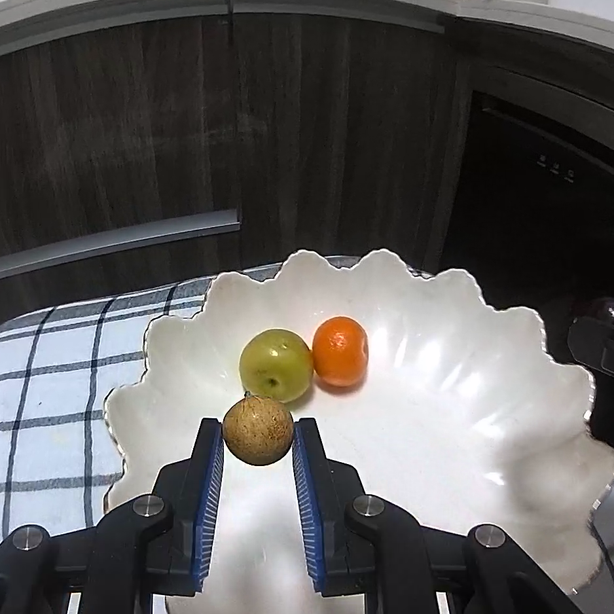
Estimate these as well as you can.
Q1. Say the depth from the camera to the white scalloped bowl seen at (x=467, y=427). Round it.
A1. 24 centimetres

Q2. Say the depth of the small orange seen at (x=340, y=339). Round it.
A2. 26 centimetres

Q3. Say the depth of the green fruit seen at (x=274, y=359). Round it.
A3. 24 centimetres

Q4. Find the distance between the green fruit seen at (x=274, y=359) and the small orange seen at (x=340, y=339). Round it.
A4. 5 centimetres

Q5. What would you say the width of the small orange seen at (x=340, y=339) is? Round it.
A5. 4 centimetres

